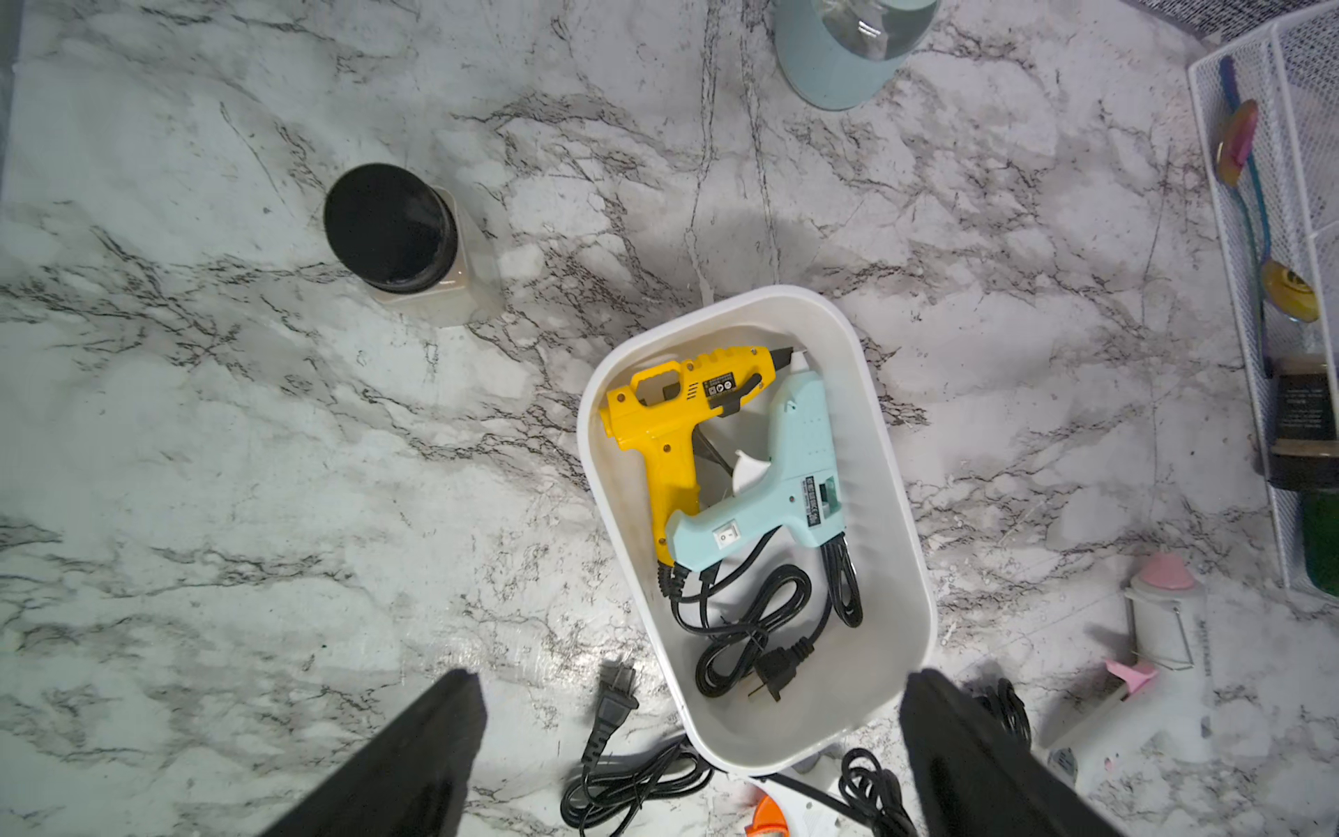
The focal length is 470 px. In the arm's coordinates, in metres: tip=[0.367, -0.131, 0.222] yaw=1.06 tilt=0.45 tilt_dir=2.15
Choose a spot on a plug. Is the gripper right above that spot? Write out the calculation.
Plug: at (774, 667)
Going straight down, the gripper lands at: (615, 497)
Offset right in the image ≈ 0.100 m
Offset up in the image ≈ -0.108 m
Image right, in the arm's axes = (cos(yaw), sin(yaw)) = (cos(1.06), sin(1.06)) = (0.489, 0.872)
Image up, in the arm's axes = (-sin(yaw), cos(yaw)) = (-0.872, 0.489)
Move = offset right × image right + offset up × image up = 0.100 × (0.489, 0.872) + (-0.108) × (-0.872, 0.489) = (0.143, 0.034) m
New position = tip + move = (0.367, -0.131) + (0.143, 0.034) = (0.510, -0.097) m
Length of the move = √(0.143² + 0.034²) = 0.147 m
Lined up (within 0.02 m)? 0.147 ≥ 0.02, so no
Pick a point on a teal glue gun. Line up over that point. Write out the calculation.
Teal glue gun: at (788, 495)
Going straight down, the gripper lands at: (615, 497)
Offset right in the image ≈ 0.097 m
Offset up in the image ≈ 0.001 m
Image right, in the arm's axes = (cos(yaw), sin(yaw)) = (cos(1.06), sin(1.06)) = (0.489, 0.872)
Image up, in the arm's axes = (-sin(yaw), cos(yaw)) = (-0.872, 0.489)
Move = offset right × image right + offset up × image up = 0.097 × (0.489, 0.872) + 0.001 × (-0.872, 0.489) = (0.047, 0.085) m
New position = tip + move = (0.367, -0.131) + (0.047, 0.085) = (0.414, -0.046) m
Length of the move = √(0.047² + 0.085²) = 0.097 m
Already lined up (within 0.02 m)? 0.097 ≥ 0.02, so no
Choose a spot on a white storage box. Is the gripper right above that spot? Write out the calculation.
White storage box: at (755, 736)
Going straight down, the gripper lands at: (615, 497)
Offset right in the image ≈ 0.077 m
Offset up in the image ≈ -0.132 m
Image right, in the arm's axes = (cos(yaw), sin(yaw)) = (cos(1.06), sin(1.06)) = (0.489, 0.872)
Image up, in the arm's axes = (-sin(yaw), cos(yaw)) = (-0.872, 0.489)
Move = offset right × image right + offset up × image up = 0.077 × (0.489, 0.872) + (-0.132) × (-0.872, 0.489) = (0.153, 0.003) m
New position = tip + move = (0.367, -0.131) + (0.153, 0.003) = (0.520, -0.128) m
Length of the move = √(0.153² + 0.003²) = 0.153 m
Lined up (within 0.02 m)? 0.153 ≥ 0.02, so no
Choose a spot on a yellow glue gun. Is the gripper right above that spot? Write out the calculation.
Yellow glue gun: at (722, 379)
Going straight down, the gripper lands at: (615, 497)
Offset right in the image ≈ 0.057 m
Offset up in the image ≈ 0.064 m
Image right, in the arm's axes = (cos(yaw), sin(yaw)) = (cos(1.06), sin(1.06)) = (0.489, 0.872)
Image up, in the arm's axes = (-sin(yaw), cos(yaw)) = (-0.872, 0.489)
Move = offset right × image right + offset up × image up = 0.057 × (0.489, 0.872) + 0.064 × (-0.872, 0.489) = (-0.028, 0.081) m
New position = tip + move = (0.367, -0.131) + (-0.028, 0.081) = (0.339, -0.050) m
Length of the move = √((-0.028)² + 0.081²) = 0.086 m
Lined up (within 0.02 m)? 0.086 ≥ 0.02, so no
